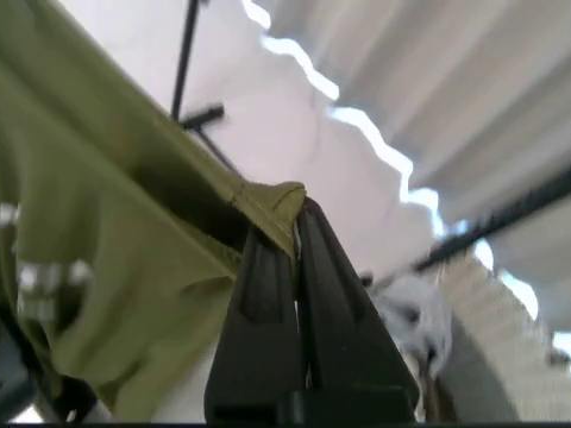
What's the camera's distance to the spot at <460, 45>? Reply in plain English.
The camera is separated from the spot at <460, 45> by 45.8in.
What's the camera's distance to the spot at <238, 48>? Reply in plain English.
The camera is separated from the spot at <238, 48> by 58.8in.
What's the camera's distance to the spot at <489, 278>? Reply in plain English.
The camera is separated from the spot at <489, 278> by 30.1in.
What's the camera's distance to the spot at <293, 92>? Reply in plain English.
The camera is separated from the spot at <293, 92> by 58.3in.
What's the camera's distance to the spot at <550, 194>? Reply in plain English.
The camera is separated from the spot at <550, 194> by 20.7in.
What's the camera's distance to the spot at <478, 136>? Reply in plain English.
The camera is separated from the spot at <478, 136> by 47.6in.
